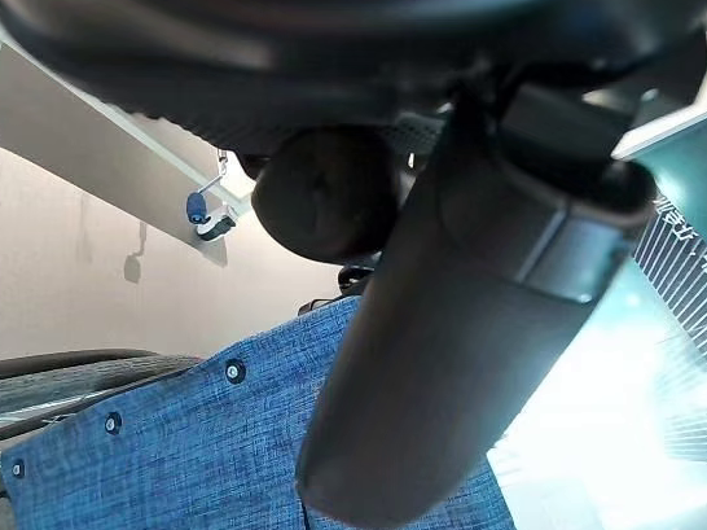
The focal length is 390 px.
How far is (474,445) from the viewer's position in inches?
2.51

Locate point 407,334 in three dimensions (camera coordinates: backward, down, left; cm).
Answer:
(-5.8, 1.0, -0.8)

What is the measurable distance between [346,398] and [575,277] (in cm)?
4.0

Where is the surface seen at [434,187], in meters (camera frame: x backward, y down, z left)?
(-0.054, -0.011, -0.011)

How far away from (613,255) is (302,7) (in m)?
0.05

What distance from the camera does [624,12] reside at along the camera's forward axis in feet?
0.14

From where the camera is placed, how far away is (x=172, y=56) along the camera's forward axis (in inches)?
1.80

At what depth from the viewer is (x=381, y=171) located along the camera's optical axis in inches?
2.66

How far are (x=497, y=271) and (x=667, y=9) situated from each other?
33mm

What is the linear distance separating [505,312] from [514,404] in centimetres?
1.8

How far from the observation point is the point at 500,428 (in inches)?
2.49

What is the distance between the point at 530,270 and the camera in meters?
0.05

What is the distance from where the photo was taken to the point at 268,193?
7.2cm

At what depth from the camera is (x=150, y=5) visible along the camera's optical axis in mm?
42

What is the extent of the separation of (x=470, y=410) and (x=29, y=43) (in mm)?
77

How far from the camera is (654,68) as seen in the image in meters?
0.05

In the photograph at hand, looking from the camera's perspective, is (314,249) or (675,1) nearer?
(675,1)

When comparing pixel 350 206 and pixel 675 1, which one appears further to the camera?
pixel 350 206

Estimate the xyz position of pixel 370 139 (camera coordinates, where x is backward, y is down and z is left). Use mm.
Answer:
(-66, -21, -3)

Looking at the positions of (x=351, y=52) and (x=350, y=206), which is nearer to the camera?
(x=351, y=52)
